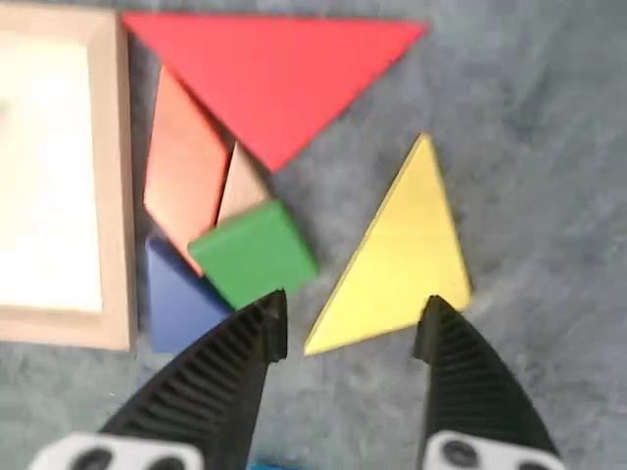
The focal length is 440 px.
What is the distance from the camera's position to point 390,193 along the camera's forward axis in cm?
16.2

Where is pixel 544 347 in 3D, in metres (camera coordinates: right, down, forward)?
(0.097, 0.048, 0.183)

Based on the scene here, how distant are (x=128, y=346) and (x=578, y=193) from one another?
0.18m

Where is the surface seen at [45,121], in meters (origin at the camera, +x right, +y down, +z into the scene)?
(-0.092, -0.038, 0.157)

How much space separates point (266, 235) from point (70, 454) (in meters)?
0.10

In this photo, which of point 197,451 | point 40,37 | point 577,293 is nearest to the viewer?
point 197,451

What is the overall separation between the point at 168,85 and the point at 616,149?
0.16 meters

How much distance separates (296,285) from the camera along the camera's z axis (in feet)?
0.56

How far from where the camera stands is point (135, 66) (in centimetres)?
15.2

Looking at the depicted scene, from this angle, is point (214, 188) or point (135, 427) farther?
point (214, 188)

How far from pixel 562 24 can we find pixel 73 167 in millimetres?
173

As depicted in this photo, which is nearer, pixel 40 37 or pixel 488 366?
pixel 488 366

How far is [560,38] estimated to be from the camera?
0.476 feet

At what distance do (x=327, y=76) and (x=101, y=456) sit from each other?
121mm

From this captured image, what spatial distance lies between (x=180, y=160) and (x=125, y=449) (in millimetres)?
104

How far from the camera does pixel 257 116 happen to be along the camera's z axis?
0.495 feet

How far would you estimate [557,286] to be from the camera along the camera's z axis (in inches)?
6.87

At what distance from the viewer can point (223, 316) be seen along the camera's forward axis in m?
0.17

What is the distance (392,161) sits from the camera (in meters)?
0.16

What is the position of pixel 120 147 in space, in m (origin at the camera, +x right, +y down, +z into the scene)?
(-0.065, -0.029, 0.155)

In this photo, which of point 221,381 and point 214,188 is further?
point 214,188

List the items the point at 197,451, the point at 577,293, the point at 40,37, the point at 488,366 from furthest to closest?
the point at 577,293
the point at 40,37
the point at 488,366
the point at 197,451

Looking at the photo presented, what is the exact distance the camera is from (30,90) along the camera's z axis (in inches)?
6.03
